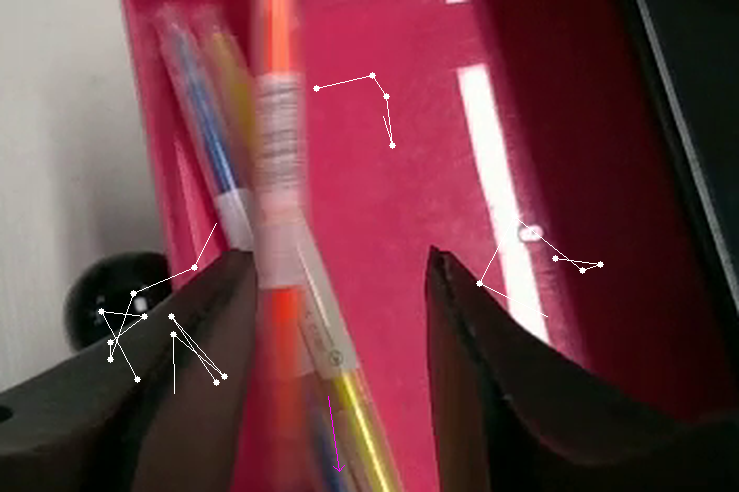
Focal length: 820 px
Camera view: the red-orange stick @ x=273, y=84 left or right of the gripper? left
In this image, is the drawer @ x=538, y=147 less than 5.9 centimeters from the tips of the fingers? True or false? False
